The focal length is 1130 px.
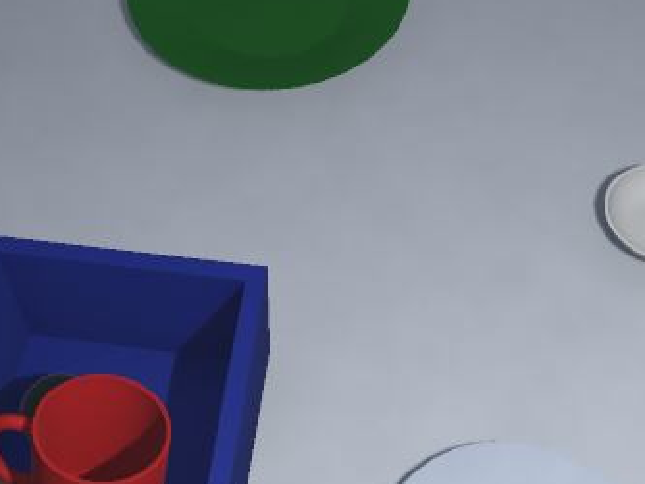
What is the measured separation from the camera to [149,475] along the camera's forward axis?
0.67 m

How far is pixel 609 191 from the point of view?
0.93 m

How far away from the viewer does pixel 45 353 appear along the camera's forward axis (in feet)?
2.81

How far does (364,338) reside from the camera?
87.6 centimetres

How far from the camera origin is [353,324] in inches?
34.73

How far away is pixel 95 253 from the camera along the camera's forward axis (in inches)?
30.32

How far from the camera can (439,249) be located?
3.027 ft

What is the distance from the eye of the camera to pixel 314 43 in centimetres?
104.0
